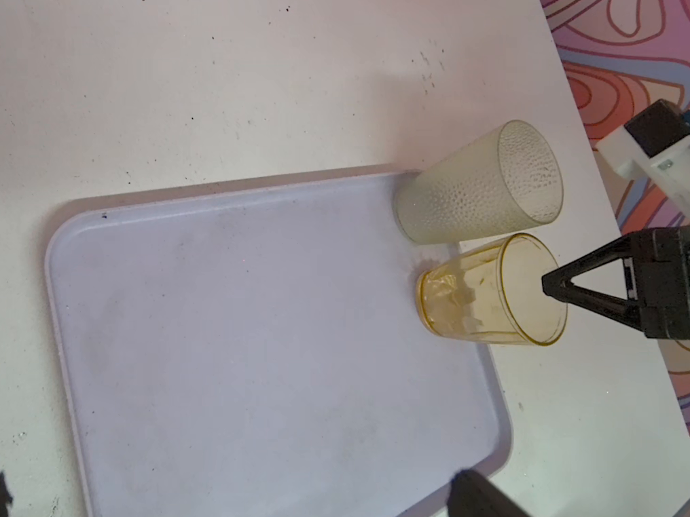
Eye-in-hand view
Input: whats closer to the camera the lilac tray located at (242, 369) or point (400, 228)
Output: lilac tray located at (242, 369)
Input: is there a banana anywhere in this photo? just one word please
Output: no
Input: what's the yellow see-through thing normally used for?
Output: it's normally used for drinking things like water or juice.
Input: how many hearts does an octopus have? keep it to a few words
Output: three hearts
Input: Would point (635, 247) be more than 60 cm from the camera in this shot? (yes/no)
Output: no
Input: which of point (324, 413) and point (68, 48) does the camera see from farther away
Output: point (324, 413)
Input: How far apart, point to point, are point (30, 480) and the lilac tray located at (242, 369) (cm)? Number only.
Output: 15
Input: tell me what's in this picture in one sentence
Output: a yellow glass and a pale, textured cup are at the edge of a light purple tray on a white surface, with black gripper parts and a colorful swirly pattern at the right.
